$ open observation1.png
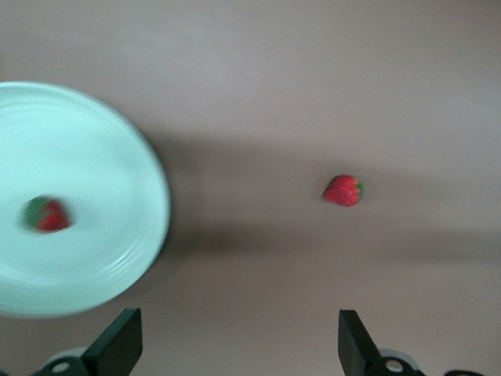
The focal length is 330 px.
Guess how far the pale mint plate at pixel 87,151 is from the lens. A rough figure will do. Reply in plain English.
Relative to the camera, the pale mint plate at pixel 87,151 sits at a depth of 29 centimeters.
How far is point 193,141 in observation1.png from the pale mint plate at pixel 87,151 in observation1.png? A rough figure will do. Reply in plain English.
Point 193,141 in observation1.png and the pale mint plate at pixel 87,151 in observation1.png sit about 9 centimeters from each other.
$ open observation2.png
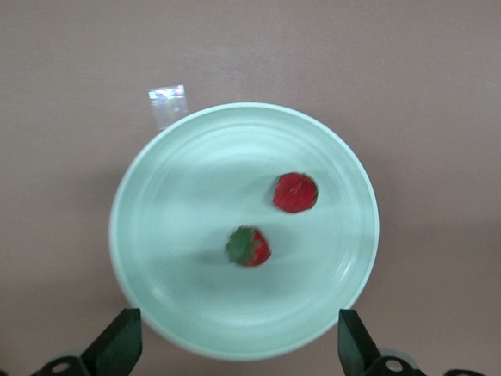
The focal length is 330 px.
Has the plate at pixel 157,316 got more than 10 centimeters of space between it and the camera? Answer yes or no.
yes
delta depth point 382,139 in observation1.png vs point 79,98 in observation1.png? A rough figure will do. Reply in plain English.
Measured from the camera, point 382,139 in observation1.png sits behind point 79,98 in observation1.png by 8 centimeters.
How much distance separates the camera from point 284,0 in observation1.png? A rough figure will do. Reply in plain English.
The picture puts point 284,0 in observation1.png at a depth of 29 centimeters.
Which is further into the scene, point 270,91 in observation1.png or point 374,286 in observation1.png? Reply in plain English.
Comparing point 374,286 in observation1.png and point 270,91 in observation1.png, the more distant object is point 374,286 in observation1.png.
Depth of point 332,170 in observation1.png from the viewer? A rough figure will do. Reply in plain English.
From the lens, point 332,170 in observation1.png is about 34 centimeters away.
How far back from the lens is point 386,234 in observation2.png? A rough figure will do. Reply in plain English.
Point 386,234 in observation2.png is at a depth of 28 centimeters.
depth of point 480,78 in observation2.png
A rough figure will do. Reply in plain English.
The z-distance from the camera to point 480,78 in observation2.png is 27 centimeters.
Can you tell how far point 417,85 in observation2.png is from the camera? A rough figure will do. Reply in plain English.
In camera coordinates, point 417,85 in observation2.png has a depth of 26 centimeters.
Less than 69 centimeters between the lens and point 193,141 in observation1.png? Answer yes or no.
yes
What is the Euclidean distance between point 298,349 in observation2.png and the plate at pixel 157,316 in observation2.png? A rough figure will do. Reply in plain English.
The 3D distance between point 298,349 in observation2.png and the plate at pixel 157,316 in observation2.png comes to 13 centimeters.
